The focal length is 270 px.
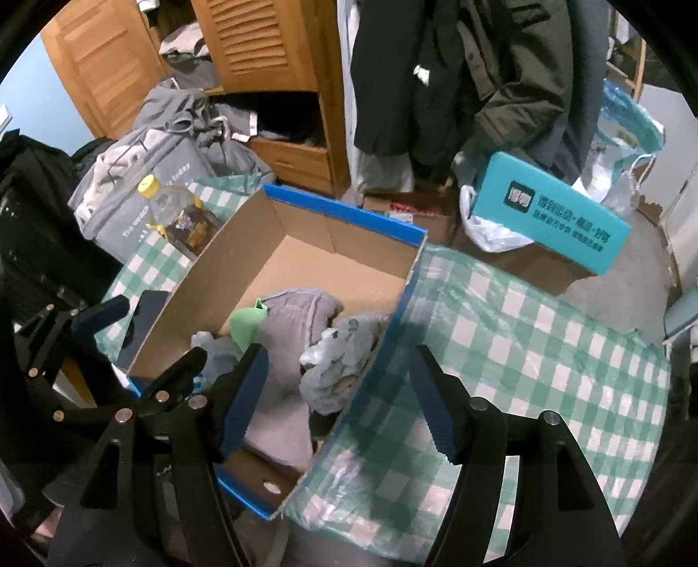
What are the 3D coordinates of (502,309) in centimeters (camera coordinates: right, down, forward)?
(22.3, 3.7, 31.5)

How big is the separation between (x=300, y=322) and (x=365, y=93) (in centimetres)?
44.9

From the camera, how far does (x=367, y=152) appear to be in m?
0.519

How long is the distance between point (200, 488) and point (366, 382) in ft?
0.631

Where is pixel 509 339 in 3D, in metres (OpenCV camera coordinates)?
(0.229, 0.077, 0.300)

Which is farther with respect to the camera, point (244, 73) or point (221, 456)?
point (244, 73)

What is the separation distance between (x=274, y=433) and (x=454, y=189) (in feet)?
2.569

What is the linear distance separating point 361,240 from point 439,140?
31.7 centimetres

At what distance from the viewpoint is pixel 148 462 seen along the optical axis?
0.185 ft

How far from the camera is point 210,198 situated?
48.9 cm

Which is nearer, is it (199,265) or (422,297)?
(199,265)

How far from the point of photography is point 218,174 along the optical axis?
0.771m

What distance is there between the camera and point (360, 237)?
0.320 meters

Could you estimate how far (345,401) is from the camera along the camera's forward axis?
21.9 cm

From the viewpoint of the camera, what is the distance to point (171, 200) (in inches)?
11.61

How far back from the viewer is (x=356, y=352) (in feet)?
0.788

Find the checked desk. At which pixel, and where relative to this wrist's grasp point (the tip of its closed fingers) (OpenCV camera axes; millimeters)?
[524,349], offset (250, 55, 162)

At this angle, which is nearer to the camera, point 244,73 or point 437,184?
point 244,73
